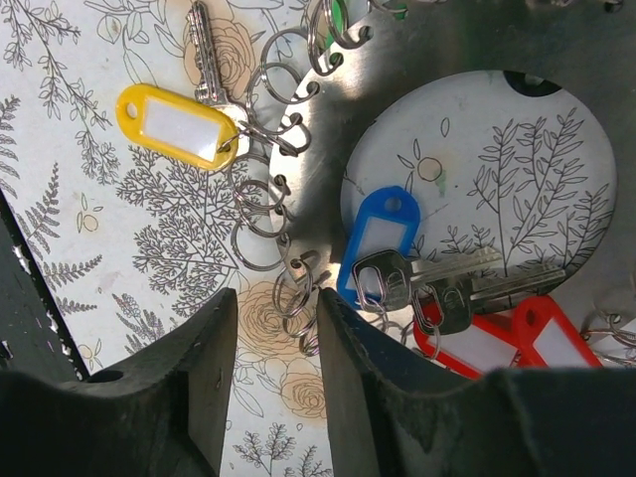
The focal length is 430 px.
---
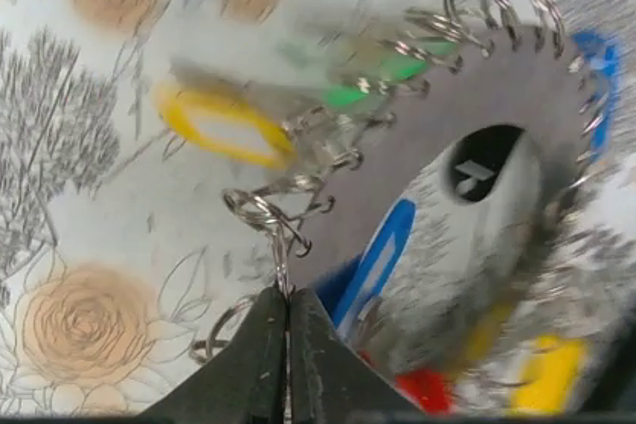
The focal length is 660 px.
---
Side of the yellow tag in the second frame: left.
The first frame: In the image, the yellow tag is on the left.
